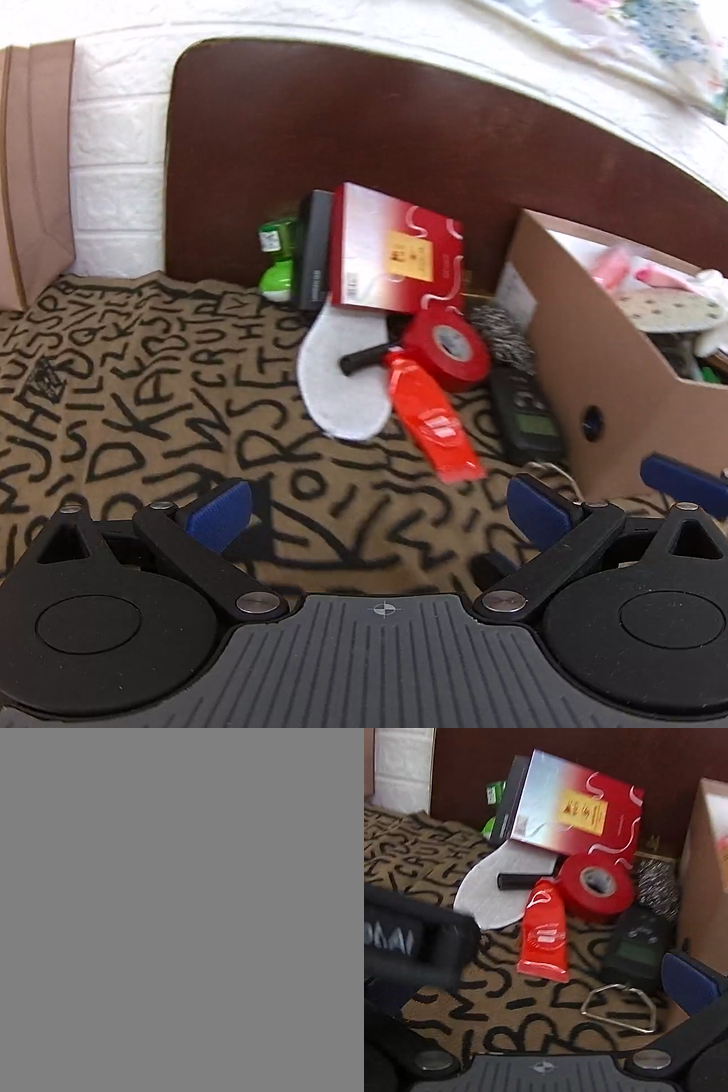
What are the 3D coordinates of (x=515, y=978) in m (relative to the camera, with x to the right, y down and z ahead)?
(-0.022, 0.048, 0.257)

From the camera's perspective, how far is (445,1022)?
0.217 m

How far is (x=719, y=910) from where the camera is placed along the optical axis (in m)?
0.174

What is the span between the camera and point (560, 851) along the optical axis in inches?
14.52

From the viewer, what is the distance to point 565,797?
374mm

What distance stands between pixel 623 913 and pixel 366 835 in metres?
0.323

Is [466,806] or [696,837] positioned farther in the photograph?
[466,806]

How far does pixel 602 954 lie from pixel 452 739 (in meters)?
0.357

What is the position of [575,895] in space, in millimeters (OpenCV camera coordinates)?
(26, -12, 325)

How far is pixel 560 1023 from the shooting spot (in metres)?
0.231

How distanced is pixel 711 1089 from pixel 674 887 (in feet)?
1.018

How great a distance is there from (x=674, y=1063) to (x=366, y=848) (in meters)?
0.410

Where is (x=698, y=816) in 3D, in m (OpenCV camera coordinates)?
(0.145, -0.085, 0.320)

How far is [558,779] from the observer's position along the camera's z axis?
0.372 m

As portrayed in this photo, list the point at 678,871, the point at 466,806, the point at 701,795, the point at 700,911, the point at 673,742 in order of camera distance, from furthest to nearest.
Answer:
the point at 466,806 → the point at 678,871 → the point at 673,742 → the point at 701,795 → the point at 700,911

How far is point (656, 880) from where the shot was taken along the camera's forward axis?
34.1 cm

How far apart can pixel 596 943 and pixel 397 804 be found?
42.0 cm

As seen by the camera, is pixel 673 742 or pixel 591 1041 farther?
pixel 673 742

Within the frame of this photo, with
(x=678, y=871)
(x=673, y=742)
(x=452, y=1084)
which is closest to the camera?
(x=452, y=1084)

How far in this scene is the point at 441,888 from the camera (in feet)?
1.128

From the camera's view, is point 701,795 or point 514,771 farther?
point 514,771

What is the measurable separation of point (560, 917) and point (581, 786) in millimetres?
157

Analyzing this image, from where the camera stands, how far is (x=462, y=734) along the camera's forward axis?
45.1cm
